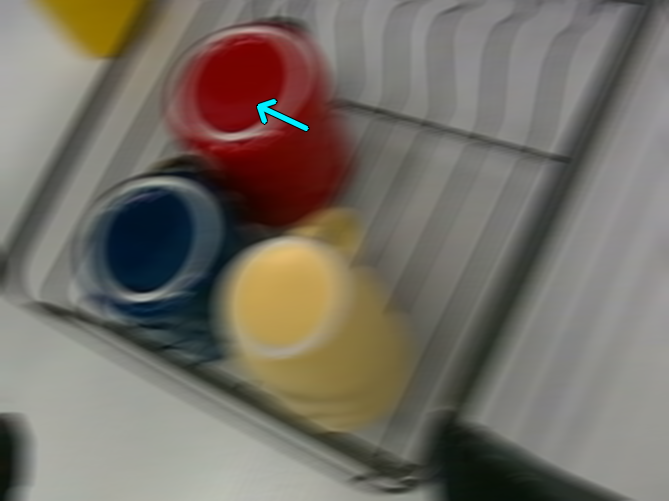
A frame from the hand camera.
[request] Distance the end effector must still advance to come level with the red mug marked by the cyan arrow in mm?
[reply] 239
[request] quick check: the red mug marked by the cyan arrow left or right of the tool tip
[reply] right
